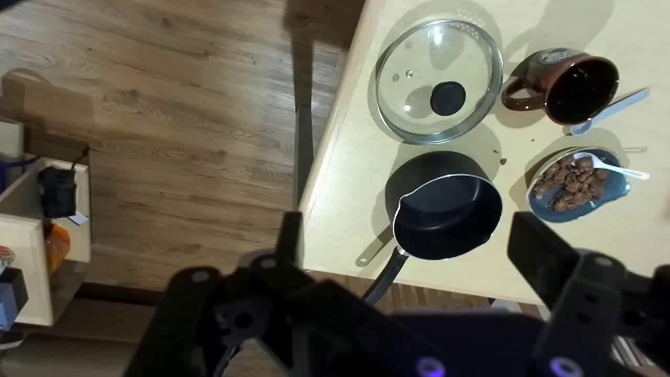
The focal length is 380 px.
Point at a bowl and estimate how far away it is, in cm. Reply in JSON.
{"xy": [617, 187], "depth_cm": 76.7}
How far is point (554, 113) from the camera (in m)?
0.581
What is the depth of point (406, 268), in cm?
88.8
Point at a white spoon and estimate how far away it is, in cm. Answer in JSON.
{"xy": [643, 176], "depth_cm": 76.8}
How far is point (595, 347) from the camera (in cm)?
7.4
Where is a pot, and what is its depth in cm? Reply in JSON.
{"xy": [443, 195], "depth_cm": 77.9}
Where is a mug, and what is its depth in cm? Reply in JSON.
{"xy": [571, 77], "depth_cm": 58.4}
